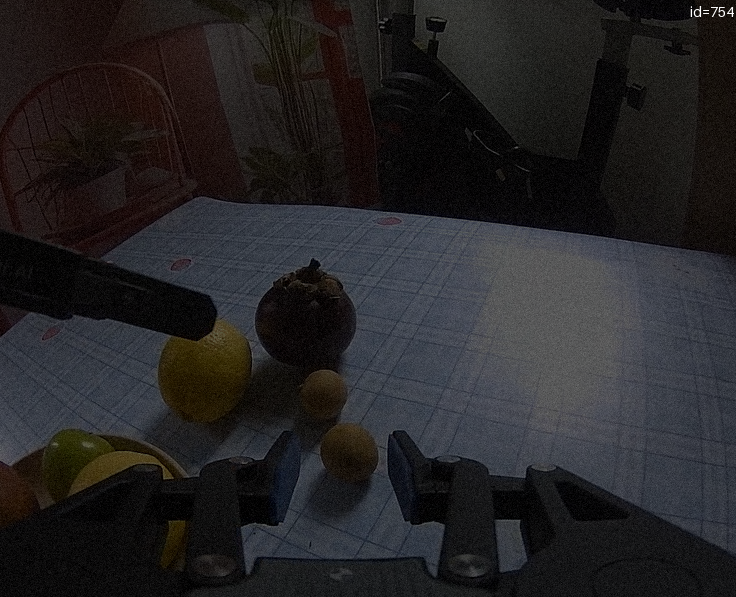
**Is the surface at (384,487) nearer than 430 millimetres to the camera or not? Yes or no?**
Yes.

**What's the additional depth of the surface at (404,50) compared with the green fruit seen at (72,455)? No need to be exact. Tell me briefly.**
879 millimetres.

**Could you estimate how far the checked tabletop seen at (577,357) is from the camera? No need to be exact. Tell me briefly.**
Depth: 262 millimetres.

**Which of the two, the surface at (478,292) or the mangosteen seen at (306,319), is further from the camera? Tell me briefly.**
The surface at (478,292) is deeper.

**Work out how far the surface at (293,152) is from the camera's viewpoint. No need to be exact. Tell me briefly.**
1032 millimetres from the camera.

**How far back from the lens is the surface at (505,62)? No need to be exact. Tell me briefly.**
Depth: 1125 millimetres.

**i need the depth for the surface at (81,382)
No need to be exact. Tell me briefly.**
The camera is 284 millimetres from the surface at (81,382).

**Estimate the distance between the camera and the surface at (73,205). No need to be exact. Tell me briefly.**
Close to 744 millimetres.

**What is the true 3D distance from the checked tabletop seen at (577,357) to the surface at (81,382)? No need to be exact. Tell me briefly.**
They're about 363 millimetres apart.

